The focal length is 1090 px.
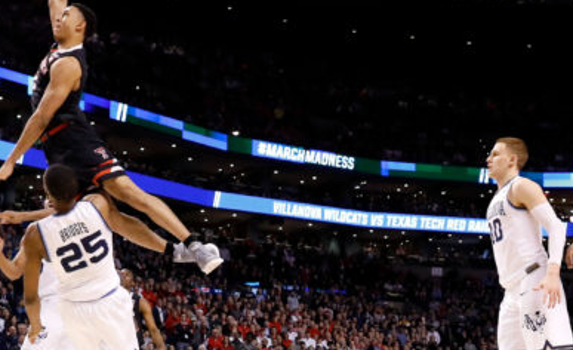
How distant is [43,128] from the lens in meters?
6.89

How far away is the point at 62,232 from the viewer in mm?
6178

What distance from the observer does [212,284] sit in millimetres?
29262

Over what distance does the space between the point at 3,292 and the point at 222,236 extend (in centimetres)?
1656

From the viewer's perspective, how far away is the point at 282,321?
26.6 meters

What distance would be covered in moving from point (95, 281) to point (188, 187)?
94.2ft

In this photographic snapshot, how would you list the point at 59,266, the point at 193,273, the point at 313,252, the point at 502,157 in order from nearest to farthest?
the point at 59,266
the point at 502,157
the point at 193,273
the point at 313,252

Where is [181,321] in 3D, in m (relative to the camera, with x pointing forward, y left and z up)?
(22.24, 2.13, -2.97)

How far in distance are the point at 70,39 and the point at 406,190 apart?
118 feet

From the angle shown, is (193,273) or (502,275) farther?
(193,273)

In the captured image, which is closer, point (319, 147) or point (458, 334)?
point (458, 334)

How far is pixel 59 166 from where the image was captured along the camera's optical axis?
6283 millimetres

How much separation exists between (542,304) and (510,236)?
1.73 ft

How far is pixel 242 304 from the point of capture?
26431 millimetres

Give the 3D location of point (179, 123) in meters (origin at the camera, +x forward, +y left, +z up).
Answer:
(34.29, 3.30, 1.58)

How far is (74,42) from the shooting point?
7.03 m

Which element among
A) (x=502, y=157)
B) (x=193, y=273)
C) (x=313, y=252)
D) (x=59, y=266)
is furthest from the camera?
(x=313, y=252)

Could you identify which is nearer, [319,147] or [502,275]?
[502,275]

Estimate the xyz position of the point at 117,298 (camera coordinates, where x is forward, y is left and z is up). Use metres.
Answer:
(6.33, 0.97, -0.71)

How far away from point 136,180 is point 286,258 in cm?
540

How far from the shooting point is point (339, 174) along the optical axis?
39.7 meters

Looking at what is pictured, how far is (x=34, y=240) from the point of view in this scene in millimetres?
6300

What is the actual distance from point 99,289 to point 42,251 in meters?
0.42
